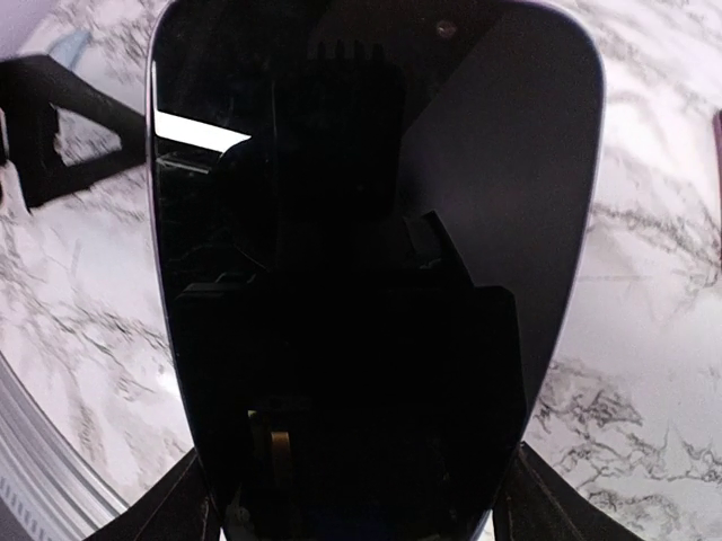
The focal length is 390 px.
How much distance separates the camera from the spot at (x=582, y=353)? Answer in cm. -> 18.7 centimeters
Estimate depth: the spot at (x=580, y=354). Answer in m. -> 0.187 meters
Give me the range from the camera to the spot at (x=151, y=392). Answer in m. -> 0.215 meters
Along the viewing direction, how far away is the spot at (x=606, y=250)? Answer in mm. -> 197 millimeters
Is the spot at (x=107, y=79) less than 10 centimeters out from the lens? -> No
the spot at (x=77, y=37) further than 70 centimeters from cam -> No
